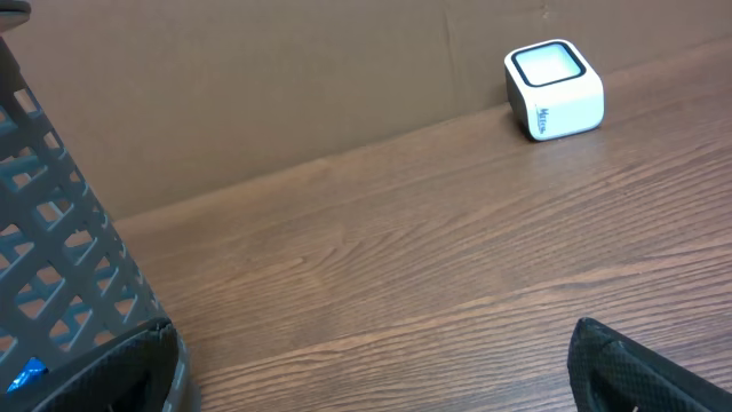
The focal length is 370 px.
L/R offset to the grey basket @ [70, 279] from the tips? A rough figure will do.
It comes to 6 inches left.
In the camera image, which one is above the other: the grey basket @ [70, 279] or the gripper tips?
In the camera image, the grey basket @ [70, 279] is above the gripper tips.
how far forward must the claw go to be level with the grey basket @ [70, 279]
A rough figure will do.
Roughly 3 inches.
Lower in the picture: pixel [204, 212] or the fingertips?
In the picture, the fingertips appear lower than pixel [204, 212].
